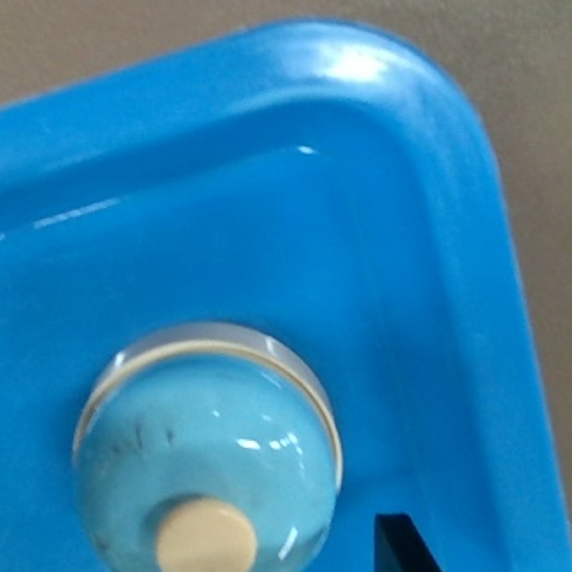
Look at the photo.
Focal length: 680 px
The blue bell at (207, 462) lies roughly 0.04 m from the fingertips.
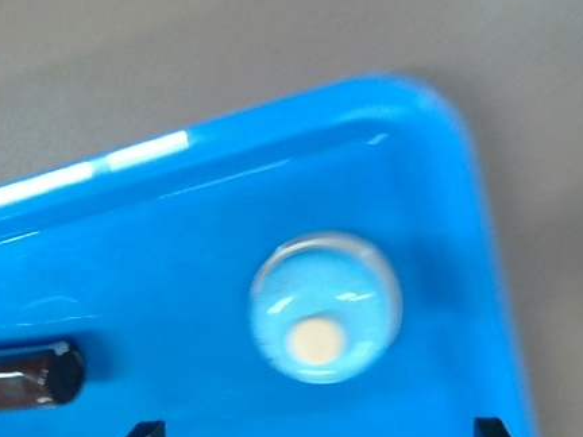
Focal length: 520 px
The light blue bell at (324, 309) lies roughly 0.05 m from the fingertips.
